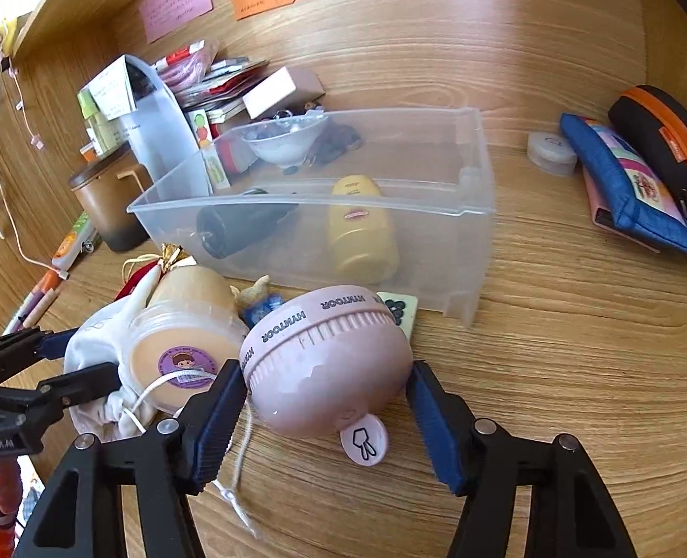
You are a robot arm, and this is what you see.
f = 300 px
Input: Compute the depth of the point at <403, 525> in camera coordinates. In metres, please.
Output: Close to 0.094 m.
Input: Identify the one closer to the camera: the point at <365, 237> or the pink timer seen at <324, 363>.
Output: That's the pink timer seen at <324, 363>.
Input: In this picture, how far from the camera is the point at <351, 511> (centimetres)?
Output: About 10.2 cm from the camera.
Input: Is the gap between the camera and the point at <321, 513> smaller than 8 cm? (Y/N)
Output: N
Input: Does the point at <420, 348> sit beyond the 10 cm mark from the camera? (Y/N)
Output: Y
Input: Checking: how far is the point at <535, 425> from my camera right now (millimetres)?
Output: Estimated at 113 mm.
